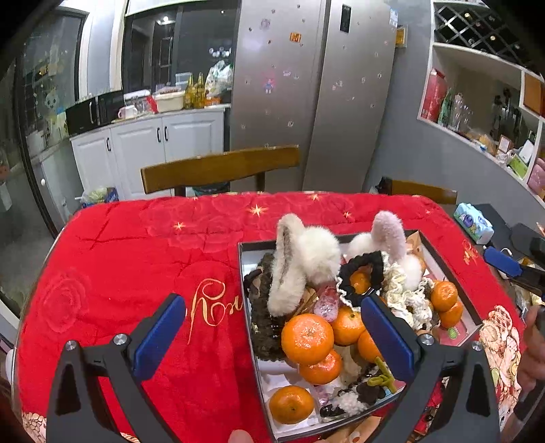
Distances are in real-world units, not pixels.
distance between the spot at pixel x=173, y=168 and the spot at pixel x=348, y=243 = 0.469 meters.
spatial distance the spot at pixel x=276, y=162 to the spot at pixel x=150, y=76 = 1.627 meters.
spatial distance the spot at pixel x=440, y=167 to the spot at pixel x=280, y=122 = 0.865 meters.
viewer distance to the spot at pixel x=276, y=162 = 0.645 meters.
